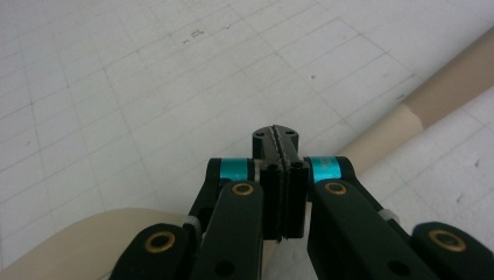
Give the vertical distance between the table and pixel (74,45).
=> About 0.000 m
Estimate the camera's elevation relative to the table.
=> About 0.108 m
